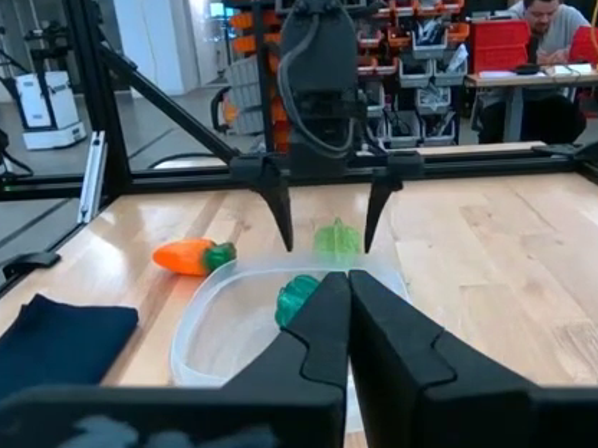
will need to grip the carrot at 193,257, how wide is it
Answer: 4.0 centimetres
